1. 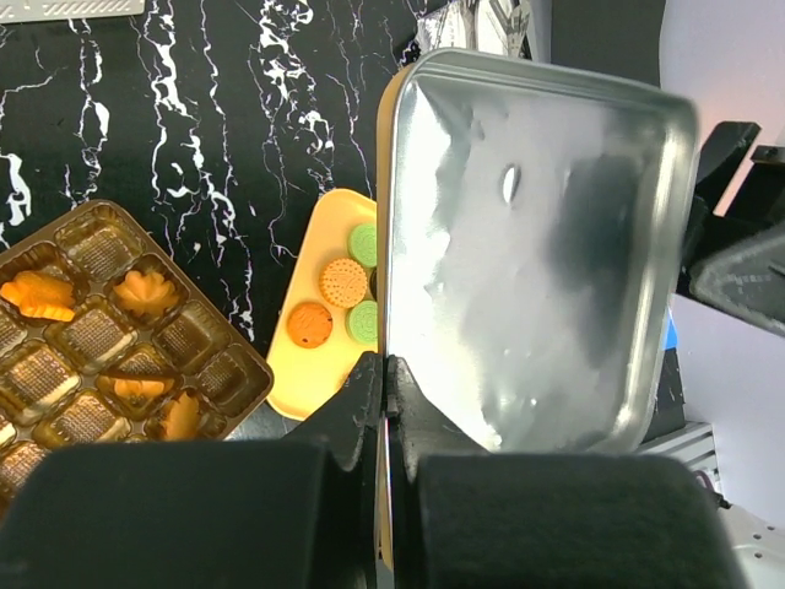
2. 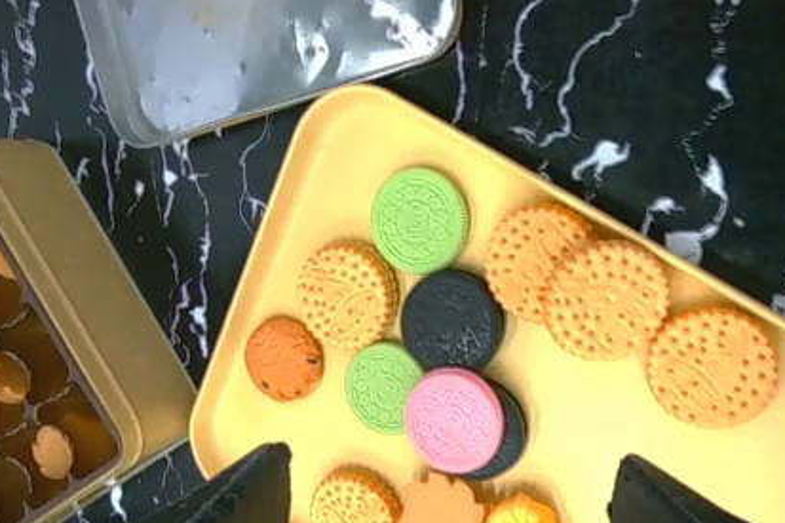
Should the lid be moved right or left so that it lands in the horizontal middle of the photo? Right
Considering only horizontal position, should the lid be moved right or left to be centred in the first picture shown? Left
